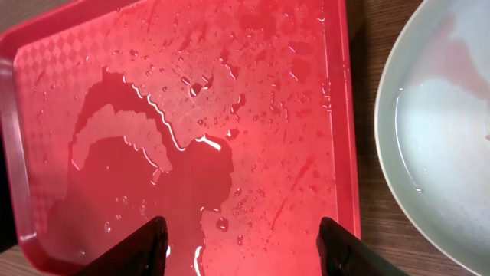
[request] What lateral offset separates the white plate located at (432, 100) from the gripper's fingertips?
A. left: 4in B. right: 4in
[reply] B. right: 4in
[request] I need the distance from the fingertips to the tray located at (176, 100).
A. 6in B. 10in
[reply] A. 6in
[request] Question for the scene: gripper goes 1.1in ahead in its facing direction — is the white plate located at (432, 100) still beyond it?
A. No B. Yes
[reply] B. Yes
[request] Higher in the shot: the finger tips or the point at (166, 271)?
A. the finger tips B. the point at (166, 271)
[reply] A. the finger tips
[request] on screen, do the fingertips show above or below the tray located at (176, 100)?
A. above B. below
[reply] B. below
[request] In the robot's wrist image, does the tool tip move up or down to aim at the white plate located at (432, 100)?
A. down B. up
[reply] B. up
